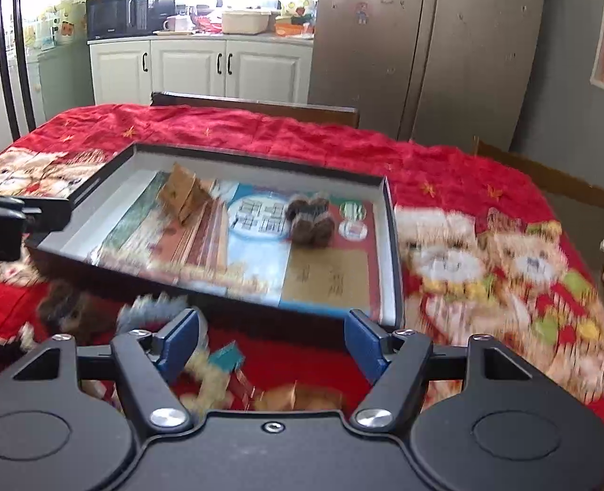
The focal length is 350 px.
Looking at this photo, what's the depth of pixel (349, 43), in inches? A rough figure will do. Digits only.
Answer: 46
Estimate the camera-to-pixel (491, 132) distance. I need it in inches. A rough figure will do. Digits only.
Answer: 50
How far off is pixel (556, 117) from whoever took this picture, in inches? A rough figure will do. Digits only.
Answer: 40
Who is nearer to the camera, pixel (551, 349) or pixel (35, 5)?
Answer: pixel (551, 349)
